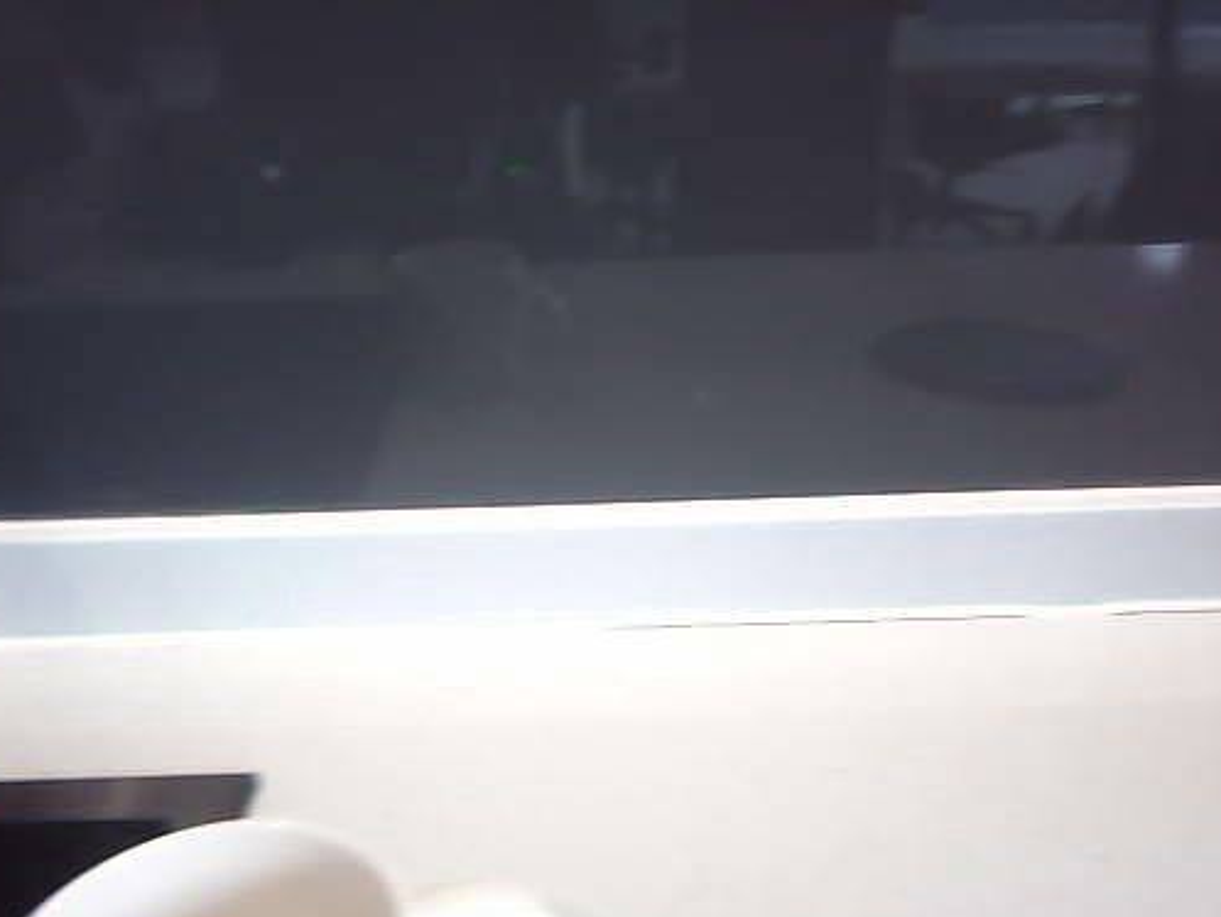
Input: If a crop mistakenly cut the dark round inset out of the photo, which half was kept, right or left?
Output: left
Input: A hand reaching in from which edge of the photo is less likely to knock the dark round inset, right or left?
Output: left
